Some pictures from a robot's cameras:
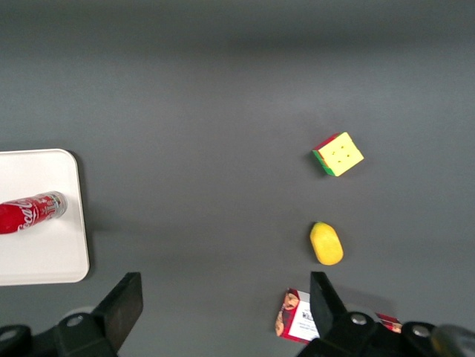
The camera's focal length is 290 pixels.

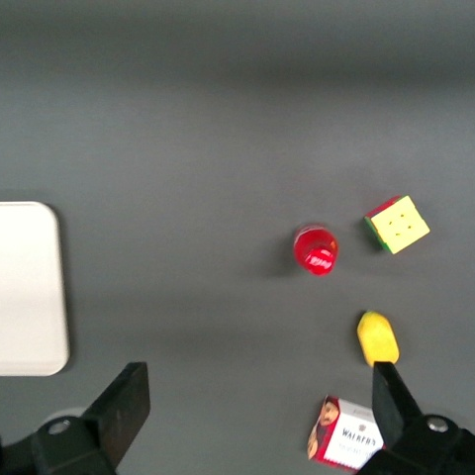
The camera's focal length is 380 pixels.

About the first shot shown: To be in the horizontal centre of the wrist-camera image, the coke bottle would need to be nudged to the right.
